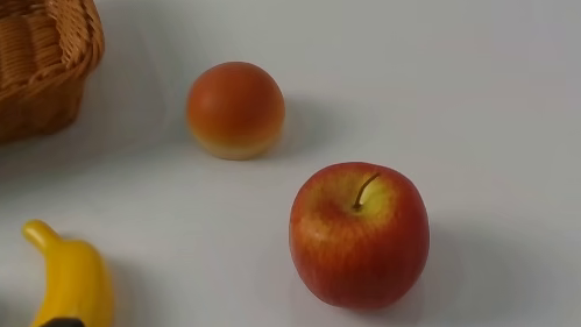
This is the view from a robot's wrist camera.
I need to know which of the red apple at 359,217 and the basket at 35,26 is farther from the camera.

The basket is more distant.

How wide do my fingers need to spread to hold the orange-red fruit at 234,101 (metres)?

Somewhere near 0.063 metres.

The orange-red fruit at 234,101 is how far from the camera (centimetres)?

Roughly 45.5 centimetres.

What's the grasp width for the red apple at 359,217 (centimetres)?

That'd be about 7.4 centimetres.

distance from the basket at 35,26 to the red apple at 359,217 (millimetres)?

Close to 344 millimetres.

